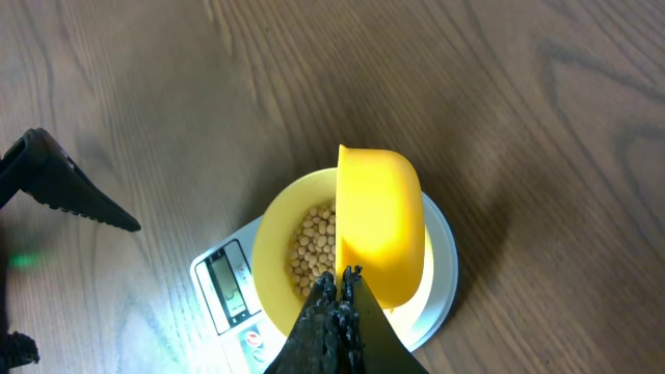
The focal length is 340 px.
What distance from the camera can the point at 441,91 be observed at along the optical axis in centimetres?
31.2

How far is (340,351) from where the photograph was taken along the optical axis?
63mm

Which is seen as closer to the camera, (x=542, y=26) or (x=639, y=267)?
(x=639, y=267)

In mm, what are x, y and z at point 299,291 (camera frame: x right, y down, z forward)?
(-22, 79, 249)

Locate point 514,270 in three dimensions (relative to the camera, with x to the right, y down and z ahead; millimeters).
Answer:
(144, 67, 260)

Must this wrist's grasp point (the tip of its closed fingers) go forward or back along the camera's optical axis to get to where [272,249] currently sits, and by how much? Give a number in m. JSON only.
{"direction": "forward", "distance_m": 0.150}

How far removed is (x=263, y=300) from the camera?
0.734ft

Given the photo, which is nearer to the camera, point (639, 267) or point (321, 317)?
point (321, 317)

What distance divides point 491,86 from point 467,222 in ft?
0.412

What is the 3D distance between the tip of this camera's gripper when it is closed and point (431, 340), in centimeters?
20.6

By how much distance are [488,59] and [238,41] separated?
271 millimetres

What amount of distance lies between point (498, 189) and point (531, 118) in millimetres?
68

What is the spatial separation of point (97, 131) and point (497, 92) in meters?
0.455

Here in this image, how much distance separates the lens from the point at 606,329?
0.237 m

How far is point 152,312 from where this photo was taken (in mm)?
335

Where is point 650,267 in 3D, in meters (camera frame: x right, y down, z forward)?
(0.229, 0.059, 0.239)

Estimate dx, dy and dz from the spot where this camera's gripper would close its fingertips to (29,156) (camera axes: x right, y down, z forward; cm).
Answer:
(-14.1, -4.8, 6.3)

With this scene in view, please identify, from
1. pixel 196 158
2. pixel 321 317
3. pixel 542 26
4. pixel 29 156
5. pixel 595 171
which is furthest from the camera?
pixel 196 158

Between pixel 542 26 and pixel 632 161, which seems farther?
pixel 542 26

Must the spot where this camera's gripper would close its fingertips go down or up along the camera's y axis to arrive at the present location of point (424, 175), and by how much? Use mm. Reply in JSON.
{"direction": "up", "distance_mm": 44}

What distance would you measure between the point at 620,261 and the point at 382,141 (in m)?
0.202

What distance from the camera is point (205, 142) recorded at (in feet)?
1.210

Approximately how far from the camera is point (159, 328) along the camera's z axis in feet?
1.079

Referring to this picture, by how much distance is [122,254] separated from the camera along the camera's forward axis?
1.189 ft

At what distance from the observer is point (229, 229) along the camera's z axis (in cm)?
33.5

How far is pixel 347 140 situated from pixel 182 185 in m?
0.185

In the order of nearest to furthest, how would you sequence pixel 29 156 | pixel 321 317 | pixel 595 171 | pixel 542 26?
pixel 321 317 < pixel 29 156 < pixel 595 171 < pixel 542 26
